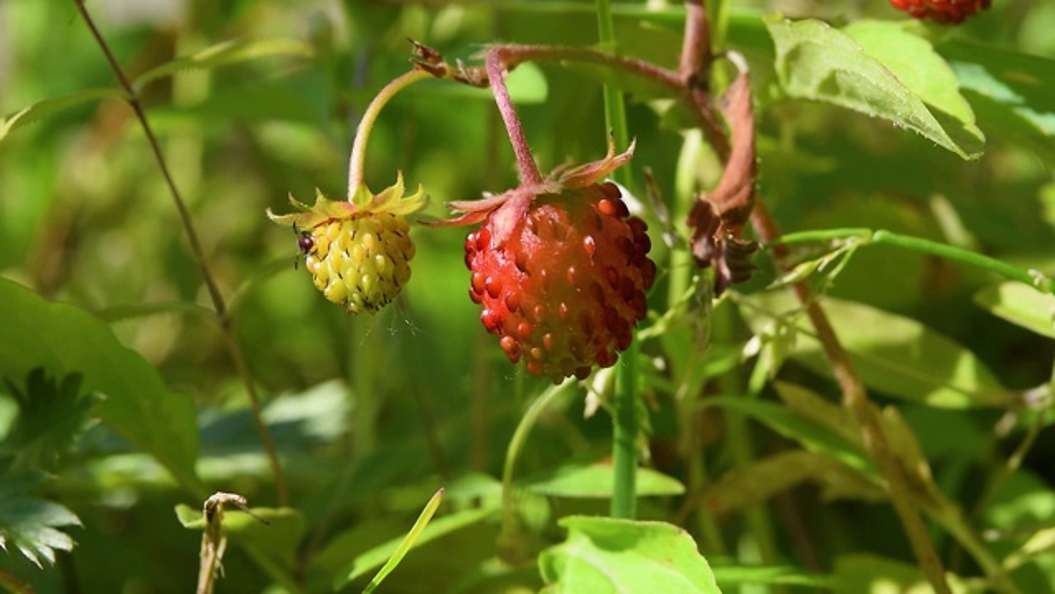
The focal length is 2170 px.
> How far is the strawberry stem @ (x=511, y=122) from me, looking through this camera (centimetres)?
14.7cm
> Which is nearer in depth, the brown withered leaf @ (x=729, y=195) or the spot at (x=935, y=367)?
The brown withered leaf @ (x=729, y=195)
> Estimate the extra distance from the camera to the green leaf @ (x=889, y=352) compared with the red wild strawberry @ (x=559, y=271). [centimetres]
4.2cm
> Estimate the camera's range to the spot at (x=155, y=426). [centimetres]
17.7cm
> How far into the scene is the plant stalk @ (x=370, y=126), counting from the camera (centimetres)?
15.1cm
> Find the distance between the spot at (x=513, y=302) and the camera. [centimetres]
14.8cm
